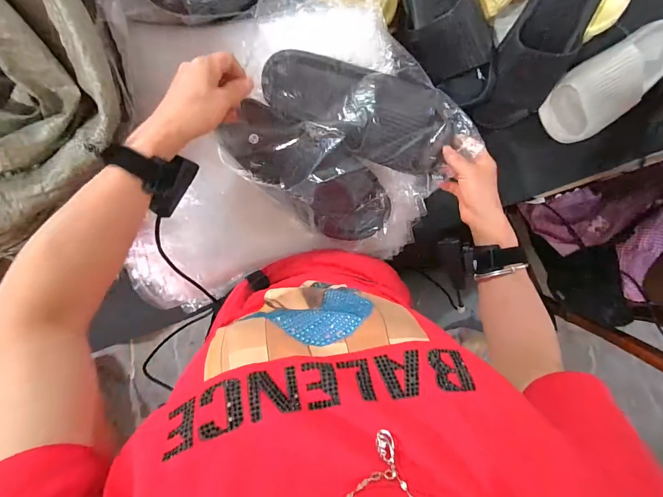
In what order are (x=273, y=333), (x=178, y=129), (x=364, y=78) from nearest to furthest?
1. (x=273, y=333)
2. (x=178, y=129)
3. (x=364, y=78)

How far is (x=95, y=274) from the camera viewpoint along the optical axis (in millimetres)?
288

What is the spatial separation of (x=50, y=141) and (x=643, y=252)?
102.8 centimetres

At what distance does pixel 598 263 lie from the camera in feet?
2.680

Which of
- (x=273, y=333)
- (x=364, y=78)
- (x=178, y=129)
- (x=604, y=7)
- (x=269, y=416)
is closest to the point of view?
(x=269, y=416)

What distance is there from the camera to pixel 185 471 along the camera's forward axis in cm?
16.6

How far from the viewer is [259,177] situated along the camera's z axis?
44.8cm

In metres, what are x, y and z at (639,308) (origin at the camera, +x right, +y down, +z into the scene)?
(0.704, 0.138, 0.768)

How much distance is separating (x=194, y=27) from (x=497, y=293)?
0.505 m

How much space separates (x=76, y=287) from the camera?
267 mm

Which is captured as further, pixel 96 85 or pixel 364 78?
pixel 364 78

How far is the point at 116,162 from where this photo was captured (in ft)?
0.991

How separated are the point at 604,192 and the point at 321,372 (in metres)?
0.939

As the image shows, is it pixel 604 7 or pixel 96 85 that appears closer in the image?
pixel 96 85

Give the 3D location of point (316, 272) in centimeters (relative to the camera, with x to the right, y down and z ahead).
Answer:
(-1.8, 2.9, 40.6)

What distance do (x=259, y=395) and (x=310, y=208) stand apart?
0.297 m

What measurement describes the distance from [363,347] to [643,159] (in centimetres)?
72.7

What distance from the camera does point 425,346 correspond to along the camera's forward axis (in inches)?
8.23

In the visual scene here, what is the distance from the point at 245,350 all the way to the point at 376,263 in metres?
0.316

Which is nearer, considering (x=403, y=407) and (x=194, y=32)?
(x=403, y=407)

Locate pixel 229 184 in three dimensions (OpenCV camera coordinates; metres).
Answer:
(-0.148, -0.093, 0.486)

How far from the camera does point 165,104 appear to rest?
12.59 inches

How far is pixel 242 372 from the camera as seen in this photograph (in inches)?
7.55
